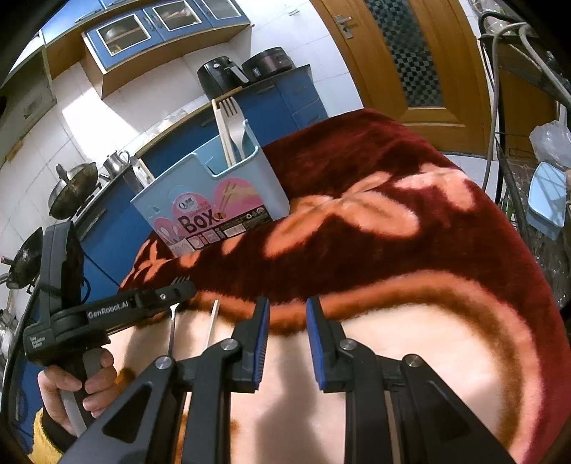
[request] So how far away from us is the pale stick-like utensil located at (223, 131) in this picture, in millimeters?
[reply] 230mm.
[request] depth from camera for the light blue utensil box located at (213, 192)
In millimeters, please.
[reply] 224mm.
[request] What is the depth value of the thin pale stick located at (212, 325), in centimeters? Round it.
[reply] 17cm.
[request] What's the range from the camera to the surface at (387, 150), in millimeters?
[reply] 233mm.
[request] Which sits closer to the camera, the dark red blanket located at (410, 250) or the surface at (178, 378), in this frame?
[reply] The surface at (178, 378).
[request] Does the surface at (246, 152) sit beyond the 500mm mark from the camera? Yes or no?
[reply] No.
